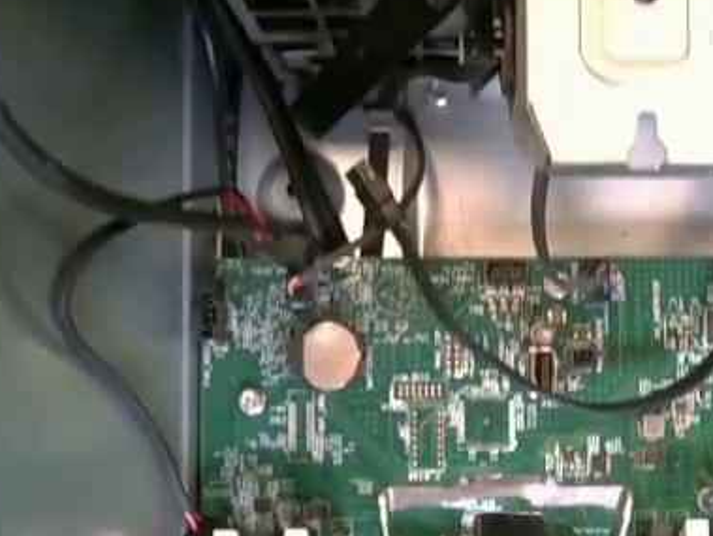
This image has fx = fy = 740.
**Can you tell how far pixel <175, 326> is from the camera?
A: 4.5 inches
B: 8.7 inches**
B

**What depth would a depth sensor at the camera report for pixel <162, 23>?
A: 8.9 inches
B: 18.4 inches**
A

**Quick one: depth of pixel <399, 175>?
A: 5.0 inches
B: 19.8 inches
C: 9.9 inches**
C

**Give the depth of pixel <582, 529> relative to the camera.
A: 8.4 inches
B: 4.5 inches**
A

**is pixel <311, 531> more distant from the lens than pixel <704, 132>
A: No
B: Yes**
B

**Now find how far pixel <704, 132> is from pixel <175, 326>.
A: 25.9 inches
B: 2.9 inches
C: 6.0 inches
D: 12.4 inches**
C

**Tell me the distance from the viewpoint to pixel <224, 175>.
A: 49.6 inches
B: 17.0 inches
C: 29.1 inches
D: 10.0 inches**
D

